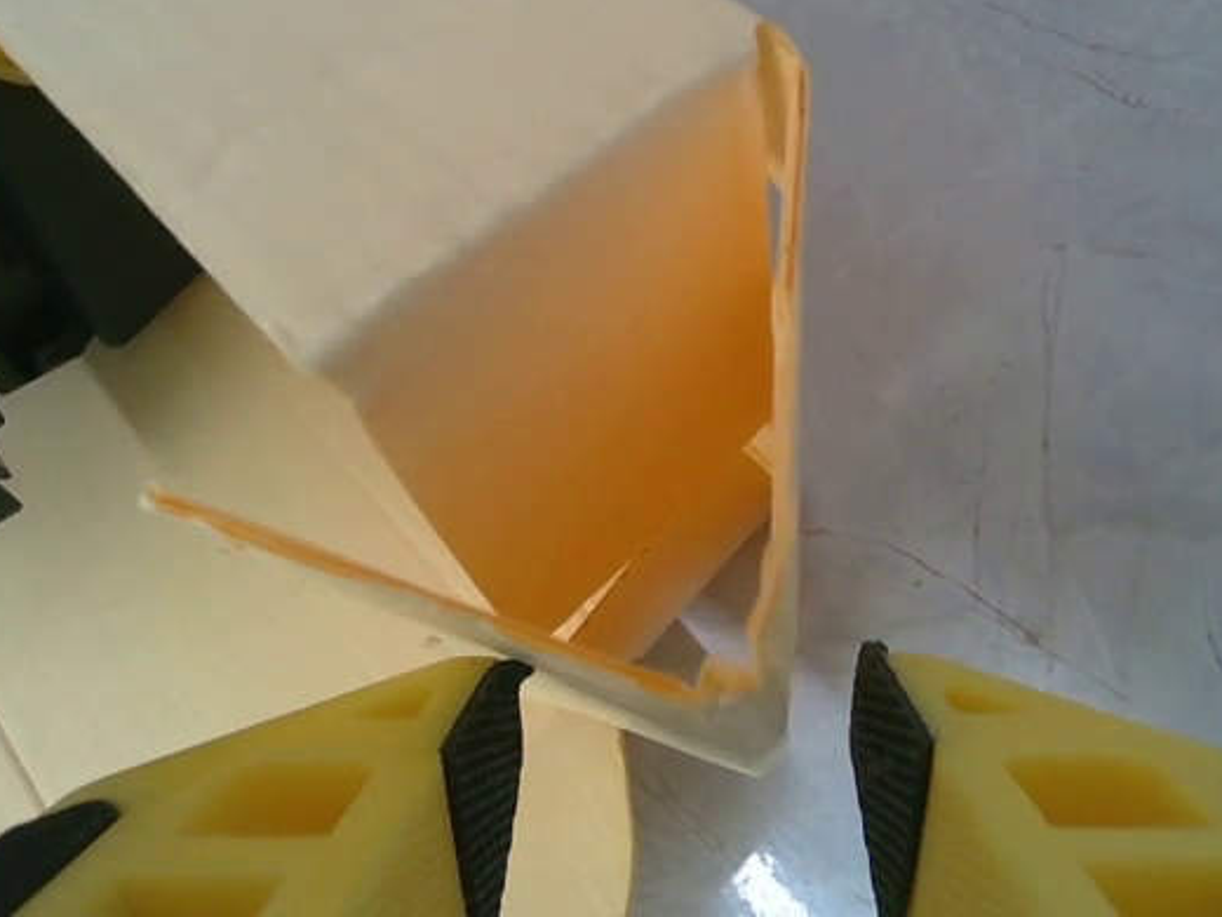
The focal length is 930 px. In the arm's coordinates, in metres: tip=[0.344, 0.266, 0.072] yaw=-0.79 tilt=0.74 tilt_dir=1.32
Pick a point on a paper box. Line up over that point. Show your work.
Paper box: pixel (464, 142)
Going straight down, the gripper lands at: (846, 627)
Gap right in the picture: about 0.003 m
Gap up in the picture: about 0.045 m
Picture right, in the arm's axes = (cos(yaw), sin(yaw)) = (cos(-0.79), sin(-0.79)) = (0.704, -0.710)
Picture up, in the arm's axes = (-sin(yaw), cos(yaw)) = (0.710, 0.704)
Move = gap right * picture right + gap up * picture up = 0.003 * (0.704, -0.710) + 0.045 * (0.710, 0.704) = (0.034, 0.030) m
Goal = tip + move = (0.344, 0.266) + (0.034, 0.030) = (0.378, 0.296) m
Distance to move = sqrt(0.034^2 + 0.030^2) = 0.045 m
Lined up before the move (within 0.02 m)? 0.045 >= 0.02, so no
